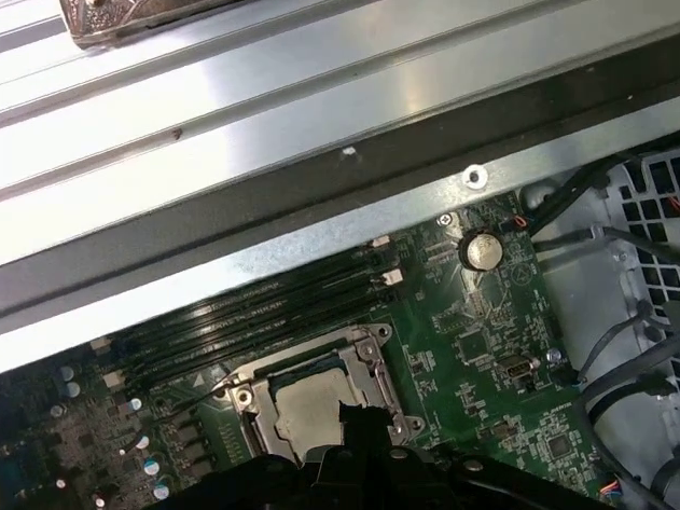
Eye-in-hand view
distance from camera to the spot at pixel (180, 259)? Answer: about 8.1 cm
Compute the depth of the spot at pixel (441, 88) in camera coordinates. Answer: about 25.9 cm
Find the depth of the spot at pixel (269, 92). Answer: about 25.4 cm
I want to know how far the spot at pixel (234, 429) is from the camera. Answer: about 23.1 cm
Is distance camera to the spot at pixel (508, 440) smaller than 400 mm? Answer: yes
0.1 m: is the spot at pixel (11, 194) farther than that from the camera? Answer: yes
